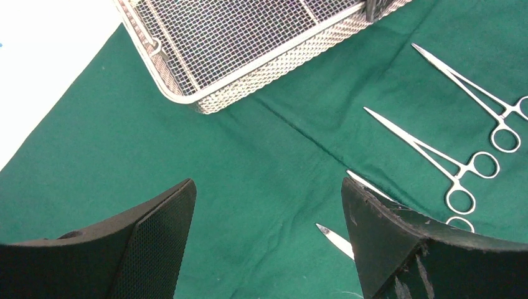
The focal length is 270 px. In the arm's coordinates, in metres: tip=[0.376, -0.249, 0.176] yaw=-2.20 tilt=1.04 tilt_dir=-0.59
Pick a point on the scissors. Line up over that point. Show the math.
Scissors: pixel (441, 65)
Where the gripper would land: (279, 190)
Gap right in the picture ≈ 0.187 m
Gap up in the picture ≈ 0.140 m
Picture right, in the arm's axes = (cos(yaw), sin(yaw)) = (cos(-2.20), sin(-2.20)) = (-0.589, -0.808)
Picture up, in the arm's axes = (-sin(yaw), cos(yaw)) = (0.808, -0.589)
Move = gap right × picture right + gap up × picture up = 0.187 × (-0.589, -0.808) + 0.140 × (0.808, -0.589) = (0.003, -0.234) m
Goal = tip + move = (0.376, -0.249) + (0.003, -0.234) = (0.379, -0.483) m
Length of the move = √(0.003² + (-0.234)²) = 0.234 m
Lined up to begin with (within 0.02 m)? 0.234 ≥ 0.02, so no
